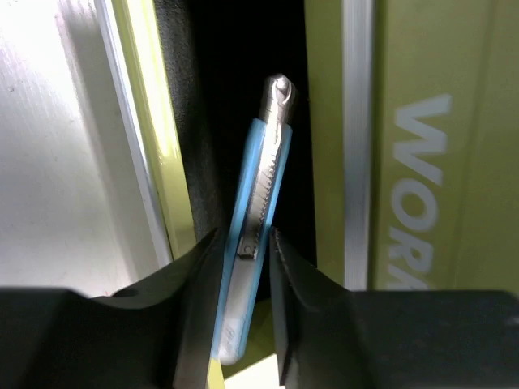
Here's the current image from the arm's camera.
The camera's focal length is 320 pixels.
Camera distance of the white WORKPRO lettering?
(a) 9.4 inches
(b) 2.0 inches
(c) 0.9 inches
(d) 4.3 inches
(d)
The white WORKPRO lettering sideways from the fingers: how far?
(a) right by 2.4 inches
(b) left by 2.4 inches
(a)
